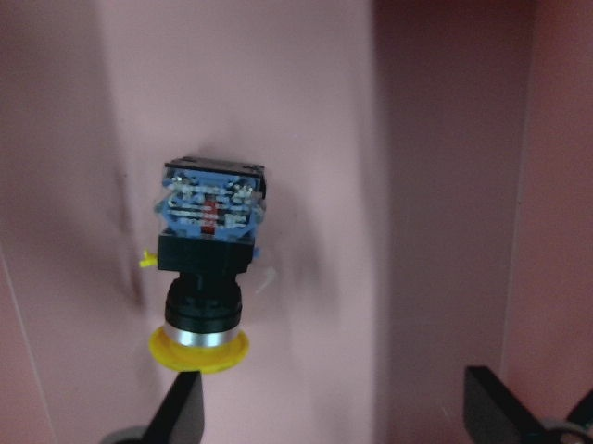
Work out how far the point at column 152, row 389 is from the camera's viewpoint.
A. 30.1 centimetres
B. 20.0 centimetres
B. 20.0 centimetres
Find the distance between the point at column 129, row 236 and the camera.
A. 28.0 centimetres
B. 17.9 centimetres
B. 17.9 centimetres
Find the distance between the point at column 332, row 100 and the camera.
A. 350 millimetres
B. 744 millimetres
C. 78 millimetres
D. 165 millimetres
D. 165 millimetres
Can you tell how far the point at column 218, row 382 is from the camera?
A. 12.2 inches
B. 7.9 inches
B. 7.9 inches
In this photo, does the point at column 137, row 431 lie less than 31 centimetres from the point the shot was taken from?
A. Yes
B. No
A. Yes
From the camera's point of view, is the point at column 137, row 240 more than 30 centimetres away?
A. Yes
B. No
B. No
